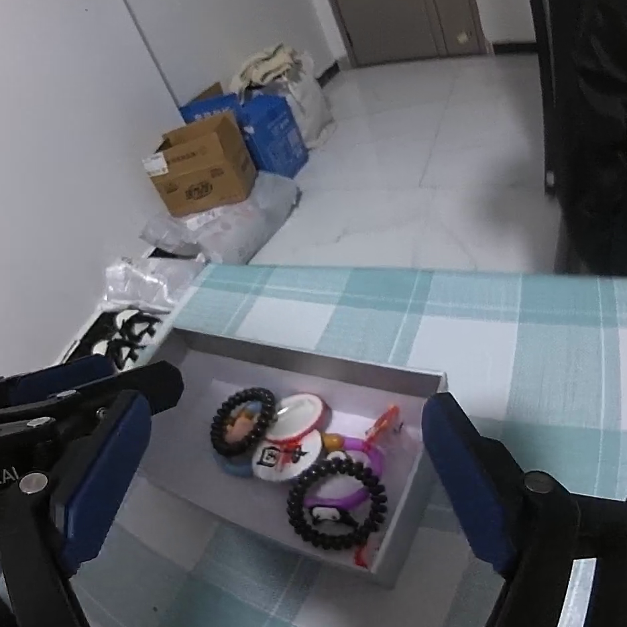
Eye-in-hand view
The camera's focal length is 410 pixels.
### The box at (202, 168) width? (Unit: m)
That'd be about 0.293 m.

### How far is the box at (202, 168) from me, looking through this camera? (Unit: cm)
111.9 cm from the camera.

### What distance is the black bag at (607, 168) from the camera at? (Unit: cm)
Approximately 30.6 cm.

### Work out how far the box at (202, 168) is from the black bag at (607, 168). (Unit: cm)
100.8 cm

